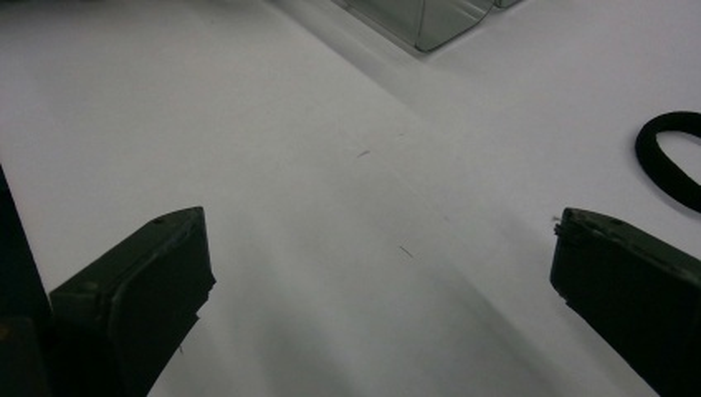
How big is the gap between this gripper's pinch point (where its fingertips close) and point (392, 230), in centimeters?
1.9

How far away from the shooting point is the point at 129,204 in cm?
13.9

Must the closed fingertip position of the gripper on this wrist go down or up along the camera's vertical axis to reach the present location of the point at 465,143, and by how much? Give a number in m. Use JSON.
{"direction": "up", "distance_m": 0.029}

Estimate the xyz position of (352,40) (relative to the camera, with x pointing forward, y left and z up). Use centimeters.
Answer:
(18.9, -0.2, 8.3)

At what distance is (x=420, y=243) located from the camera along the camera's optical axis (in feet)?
0.42

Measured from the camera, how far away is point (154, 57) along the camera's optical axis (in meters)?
0.19

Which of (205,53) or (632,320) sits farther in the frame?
(205,53)

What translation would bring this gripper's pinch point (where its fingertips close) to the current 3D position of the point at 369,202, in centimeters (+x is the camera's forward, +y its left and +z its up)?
(2.4, 0.1, 0.5)

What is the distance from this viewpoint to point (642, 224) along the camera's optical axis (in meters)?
0.13

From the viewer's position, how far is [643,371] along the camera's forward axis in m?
0.07

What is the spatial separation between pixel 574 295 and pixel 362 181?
0.08 metres

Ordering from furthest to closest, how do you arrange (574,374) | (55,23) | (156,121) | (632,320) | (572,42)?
(55,23) > (572,42) > (156,121) > (574,374) > (632,320)

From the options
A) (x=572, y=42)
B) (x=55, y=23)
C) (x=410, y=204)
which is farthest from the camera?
(x=55, y=23)

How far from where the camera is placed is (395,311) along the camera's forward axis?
115 mm

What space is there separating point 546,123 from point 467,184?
0.05m

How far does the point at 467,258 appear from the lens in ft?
0.41

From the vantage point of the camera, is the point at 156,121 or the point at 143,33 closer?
the point at 156,121

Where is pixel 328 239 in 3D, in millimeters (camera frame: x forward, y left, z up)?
(129, 8, -15)

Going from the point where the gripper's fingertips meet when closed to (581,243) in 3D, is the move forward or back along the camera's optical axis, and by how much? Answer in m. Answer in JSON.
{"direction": "back", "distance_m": 0.033}

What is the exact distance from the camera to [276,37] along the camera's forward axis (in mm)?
193

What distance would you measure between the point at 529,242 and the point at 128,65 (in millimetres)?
205

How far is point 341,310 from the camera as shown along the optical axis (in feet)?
0.38

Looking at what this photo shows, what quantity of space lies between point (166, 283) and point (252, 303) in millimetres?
53

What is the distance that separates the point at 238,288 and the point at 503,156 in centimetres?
11.3

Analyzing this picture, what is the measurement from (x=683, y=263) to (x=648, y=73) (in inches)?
5.96

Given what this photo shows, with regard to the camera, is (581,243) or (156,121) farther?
(156,121)

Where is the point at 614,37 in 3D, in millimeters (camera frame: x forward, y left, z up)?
(185, -137, 83)
